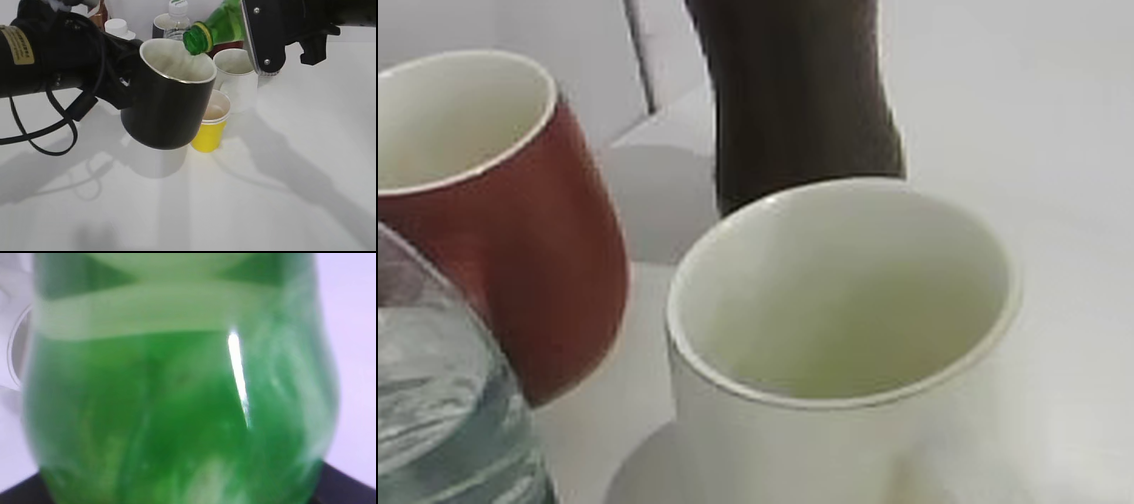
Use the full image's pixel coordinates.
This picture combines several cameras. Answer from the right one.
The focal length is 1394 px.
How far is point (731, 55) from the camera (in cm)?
39.7
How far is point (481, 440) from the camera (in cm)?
26.7
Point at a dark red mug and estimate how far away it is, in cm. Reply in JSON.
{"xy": [487, 177], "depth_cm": 38.4}
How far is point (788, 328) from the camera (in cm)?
35.1
